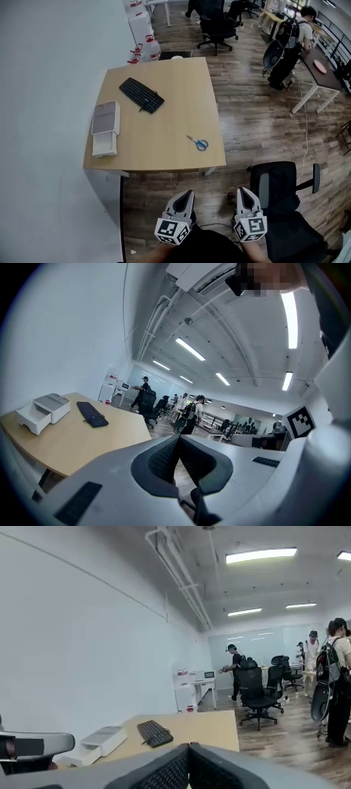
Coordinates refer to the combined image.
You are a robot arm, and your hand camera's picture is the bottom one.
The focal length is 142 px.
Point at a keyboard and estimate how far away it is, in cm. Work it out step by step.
Pixel: (155, 734)
Opposite edges: (142, 737), (165, 728)
Span in the image = √((165 − 142)² + (737 − 728)²) = 25 px
Actual span ≈ 16.0 cm
Distance = focal length × actual span ÷ span in the image = 142 × 16.0 ÷ 25 = 90.9 cm
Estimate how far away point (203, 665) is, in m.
5.12
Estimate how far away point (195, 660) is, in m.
4.20
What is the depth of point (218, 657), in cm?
516.5
